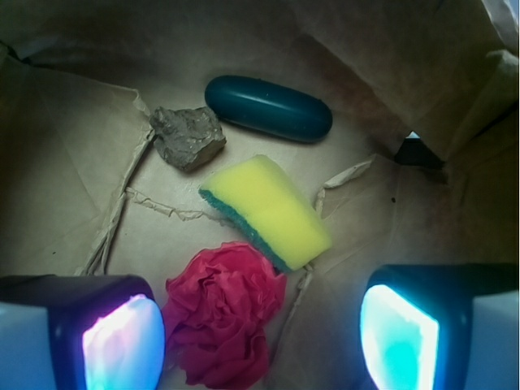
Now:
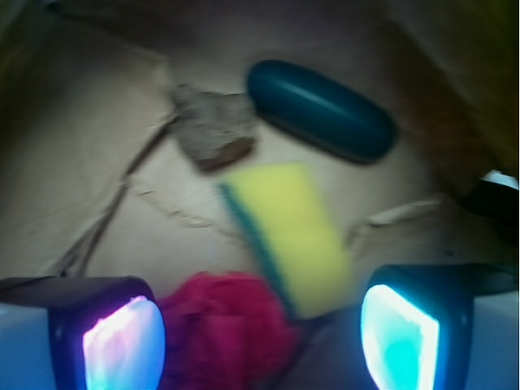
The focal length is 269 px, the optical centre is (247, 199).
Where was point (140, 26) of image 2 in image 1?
[109, 64]
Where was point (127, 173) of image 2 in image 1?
[126, 187]
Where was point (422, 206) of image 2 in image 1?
[362, 167]
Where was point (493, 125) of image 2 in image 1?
[391, 97]
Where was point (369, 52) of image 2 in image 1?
[297, 56]
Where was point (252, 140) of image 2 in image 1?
[221, 142]
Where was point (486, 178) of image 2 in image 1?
[409, 136]
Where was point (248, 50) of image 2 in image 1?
[203, 70]
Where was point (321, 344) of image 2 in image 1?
[306, 289]
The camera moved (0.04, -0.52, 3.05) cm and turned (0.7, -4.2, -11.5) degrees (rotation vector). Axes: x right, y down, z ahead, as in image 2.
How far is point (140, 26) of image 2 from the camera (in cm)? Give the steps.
Match in image 1: (109, 64)
Lens distortion: too large to triangulate
Depth by eye ≈ 12.5 cm
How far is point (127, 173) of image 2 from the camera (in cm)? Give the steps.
Match in image 1: (126, 187)
Lens distortion: small
With the camera's turn undone = (126, 187) rotated by (-0.7, 4.2, 11.5) degrees = (153, 169)
Disparity in x = 153 - 127 = 26 px
Pixels from centre = 153 - 247 = -94 px
Depth = (focal length * move right - pixels from centre * move ahead) / disparity = (269 * 0.04 - (-94) * 3.05) / 26 = (10.76 - (-286.7)) / 26 = 297.46 / 26 = 11.4 cm
